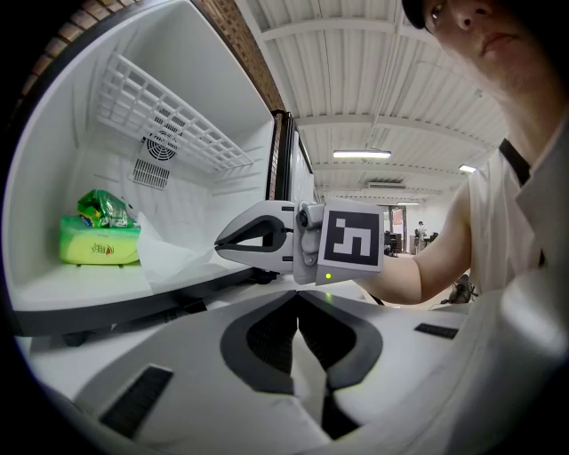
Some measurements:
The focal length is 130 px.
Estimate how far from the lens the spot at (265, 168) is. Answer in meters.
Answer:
Maybe 0.31 meters.
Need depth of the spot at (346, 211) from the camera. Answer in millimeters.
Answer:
The depth is 125 millimeters.
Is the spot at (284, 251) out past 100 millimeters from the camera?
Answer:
yes
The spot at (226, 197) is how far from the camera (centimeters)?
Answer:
About 33 centimeters from the camera.
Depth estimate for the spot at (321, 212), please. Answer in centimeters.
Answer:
About 13 centimeters.
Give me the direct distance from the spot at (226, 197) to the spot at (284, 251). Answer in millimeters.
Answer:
My estimate is 270 millimeters.
